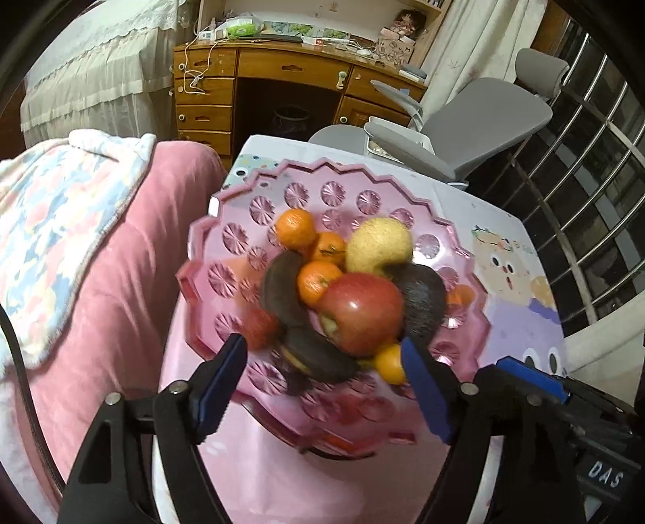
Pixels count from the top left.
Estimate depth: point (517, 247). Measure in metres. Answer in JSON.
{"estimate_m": 0.407}
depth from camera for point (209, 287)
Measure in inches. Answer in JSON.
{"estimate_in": 6.8}
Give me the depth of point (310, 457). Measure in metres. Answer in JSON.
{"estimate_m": 0.168}
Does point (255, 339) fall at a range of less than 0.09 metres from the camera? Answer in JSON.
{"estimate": false}
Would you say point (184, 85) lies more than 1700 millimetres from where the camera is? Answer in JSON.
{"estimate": false}
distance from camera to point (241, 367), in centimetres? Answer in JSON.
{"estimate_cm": 10.2}
